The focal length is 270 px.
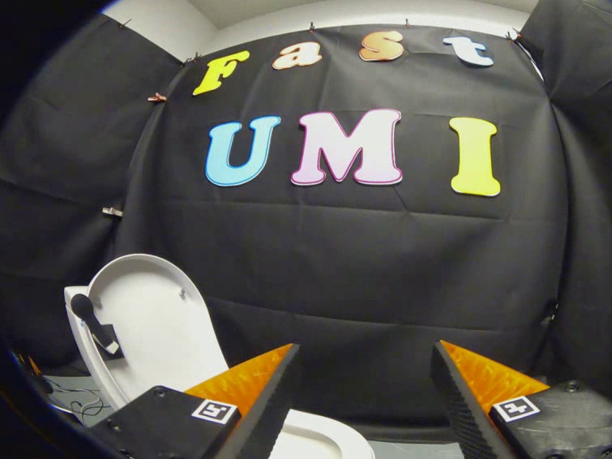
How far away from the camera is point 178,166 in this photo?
1.138m

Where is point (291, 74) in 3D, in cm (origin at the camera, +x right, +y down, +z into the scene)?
(-12.1, -83.6, 106.3)

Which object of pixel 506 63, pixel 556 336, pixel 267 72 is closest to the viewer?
pixel 556 336

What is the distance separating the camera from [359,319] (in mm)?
732

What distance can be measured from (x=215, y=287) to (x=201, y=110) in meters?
1.011

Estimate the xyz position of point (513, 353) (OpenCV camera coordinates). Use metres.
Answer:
(0.620, 0.454, 0.553)

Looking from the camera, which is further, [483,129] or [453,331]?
[483,129]

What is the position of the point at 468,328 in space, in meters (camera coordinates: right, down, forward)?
(0.460, 0.340, 0.622)

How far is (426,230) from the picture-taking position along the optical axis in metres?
0.722

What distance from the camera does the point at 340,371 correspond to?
720 mm

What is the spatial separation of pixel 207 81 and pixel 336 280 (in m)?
1.486

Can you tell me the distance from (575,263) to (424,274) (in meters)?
0.527

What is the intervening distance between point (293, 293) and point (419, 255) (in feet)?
1.351

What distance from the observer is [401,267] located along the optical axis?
724 mm

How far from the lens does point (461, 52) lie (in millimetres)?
792

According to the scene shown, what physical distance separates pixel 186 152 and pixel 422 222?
3.585 feet

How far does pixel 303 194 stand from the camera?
34.45 inches

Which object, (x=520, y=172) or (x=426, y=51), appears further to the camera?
(x=426, y=51)

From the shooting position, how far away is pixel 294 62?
3.578 ft

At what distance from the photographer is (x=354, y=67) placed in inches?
37.88

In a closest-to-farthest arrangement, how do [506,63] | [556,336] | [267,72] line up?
[556,336], [506,63], [267,72]

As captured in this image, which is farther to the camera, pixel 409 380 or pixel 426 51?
pixel 426 51

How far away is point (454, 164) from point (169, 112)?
1587 millimetres
